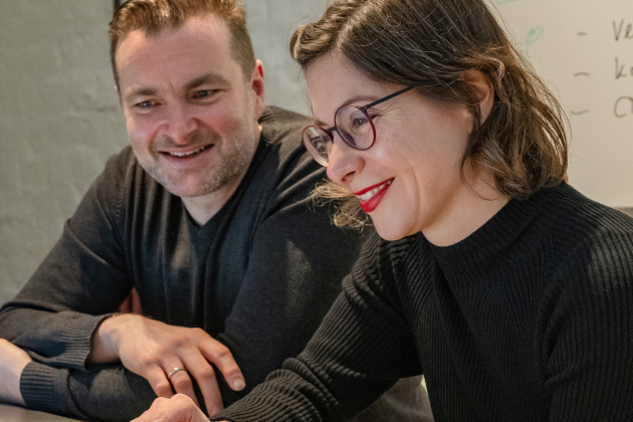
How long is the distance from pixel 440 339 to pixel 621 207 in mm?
1240

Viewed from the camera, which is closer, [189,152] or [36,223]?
[189,152]

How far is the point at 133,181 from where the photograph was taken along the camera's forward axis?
6.18ft

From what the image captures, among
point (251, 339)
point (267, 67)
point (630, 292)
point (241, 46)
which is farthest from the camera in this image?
point (267, 67)

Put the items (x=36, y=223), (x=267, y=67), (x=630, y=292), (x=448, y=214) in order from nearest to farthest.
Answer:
(x=630, y=292), (x=448, y=214), (x=267, y=67), (x=36, y=223)

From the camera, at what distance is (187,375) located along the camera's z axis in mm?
1431

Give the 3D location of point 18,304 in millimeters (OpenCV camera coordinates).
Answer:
(-550, 173, 1797)

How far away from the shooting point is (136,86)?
1722 millimetres

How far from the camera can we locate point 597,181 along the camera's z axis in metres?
2.38

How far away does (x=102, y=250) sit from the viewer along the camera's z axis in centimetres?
186

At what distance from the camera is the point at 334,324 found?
4.46 ft

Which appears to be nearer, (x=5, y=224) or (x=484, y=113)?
(x=484, y=113)

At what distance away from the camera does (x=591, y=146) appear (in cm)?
238

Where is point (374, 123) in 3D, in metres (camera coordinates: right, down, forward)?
(0.07, -0.10, 1.15)

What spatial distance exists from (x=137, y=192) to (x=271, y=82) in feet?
4.44

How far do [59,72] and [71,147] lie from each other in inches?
12.3

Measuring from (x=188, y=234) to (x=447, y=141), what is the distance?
746 mm

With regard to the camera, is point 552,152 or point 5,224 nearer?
point 552,152

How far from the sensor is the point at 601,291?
1.02 meters

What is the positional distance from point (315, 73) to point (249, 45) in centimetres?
64

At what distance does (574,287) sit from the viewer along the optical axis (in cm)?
105

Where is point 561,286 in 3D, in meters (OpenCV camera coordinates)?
(0.26, 0.08, 1.06)

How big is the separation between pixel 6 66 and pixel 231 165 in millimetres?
2733
